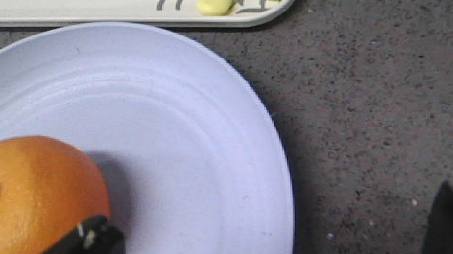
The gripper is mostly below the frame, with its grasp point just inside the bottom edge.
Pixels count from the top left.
**Tell me how far the end effector's fingertips are from the plate located at (179,136). Reply in plain English.**
Looks like 0.144 m.

**Is the orange inside 0.2 m of the manipulator's finger tips? Answer yes or no.**
yes

